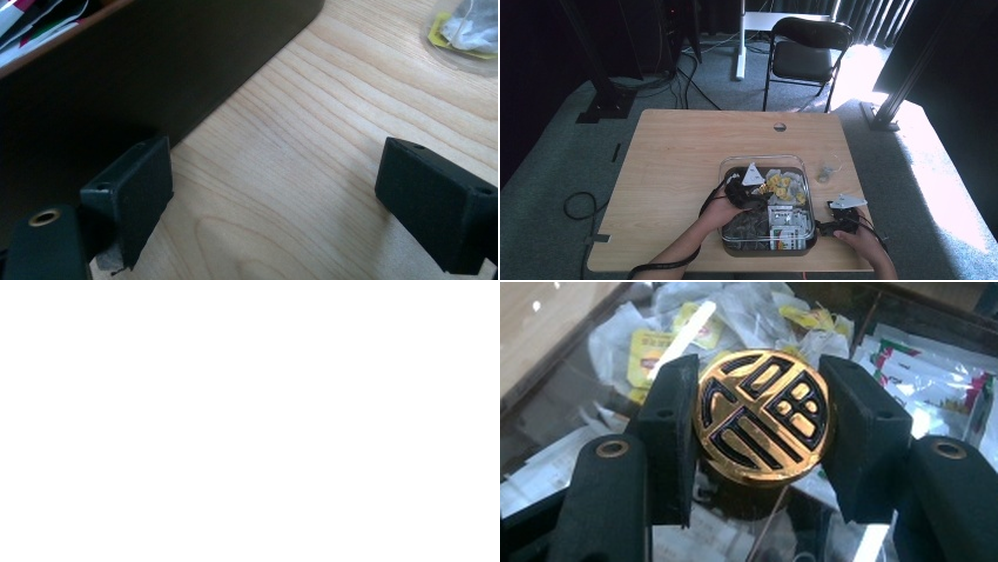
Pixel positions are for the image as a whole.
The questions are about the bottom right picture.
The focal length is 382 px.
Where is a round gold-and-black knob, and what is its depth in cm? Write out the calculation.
Pixel: (763, 413)
Endpoints: (762, 349), (762, 485)
Size in the image = 485 - 349 = 136 px
True size: about 3.4 cm
Distance = focal length * true size / size in the image = 382 * 3.4 / 136 = 9.5 cm
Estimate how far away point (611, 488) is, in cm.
6.1
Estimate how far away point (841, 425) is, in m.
0.088
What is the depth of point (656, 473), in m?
0.077
